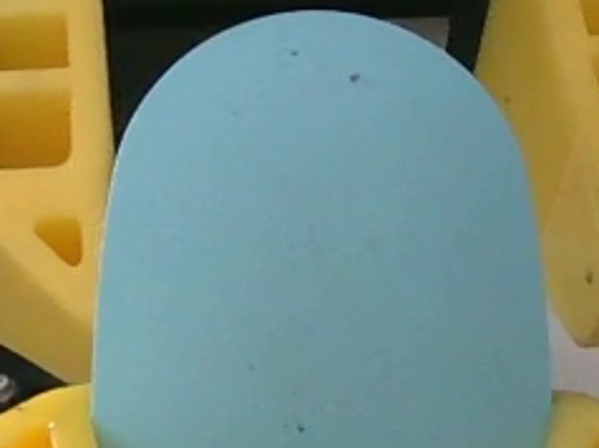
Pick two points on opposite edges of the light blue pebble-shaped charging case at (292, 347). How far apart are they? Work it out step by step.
Physical span ≈ 3.8 cm
Endpoints: (96, 347), (547, 347)
Span in the image = 547 - 96 = 451 px
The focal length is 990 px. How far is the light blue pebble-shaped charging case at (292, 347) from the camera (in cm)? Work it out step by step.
Depth = focal length · physical span / span in the image = 990 · 3.8 / 451 = 8.3 cm
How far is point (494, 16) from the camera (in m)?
0.15
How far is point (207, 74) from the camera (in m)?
0.09
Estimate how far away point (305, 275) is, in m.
0.08
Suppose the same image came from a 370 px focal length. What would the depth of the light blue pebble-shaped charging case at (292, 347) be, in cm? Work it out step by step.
Depth = focal length · physical span / span in the image = 370 · 3.8 / 451 = 3.1 cm
